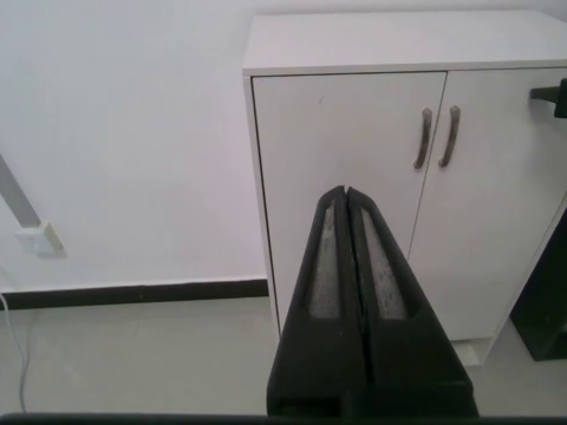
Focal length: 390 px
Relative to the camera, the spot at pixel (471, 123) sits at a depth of 49.7 cm.
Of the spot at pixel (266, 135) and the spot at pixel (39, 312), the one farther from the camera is the spot at pixel (39, 312).
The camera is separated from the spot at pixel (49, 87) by 74.2 cm.
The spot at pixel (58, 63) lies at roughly 71.3 cm from the camera.
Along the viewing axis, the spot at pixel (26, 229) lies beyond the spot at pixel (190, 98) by 18.0 cm.
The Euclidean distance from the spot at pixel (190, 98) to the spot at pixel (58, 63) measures 22.7 cm.
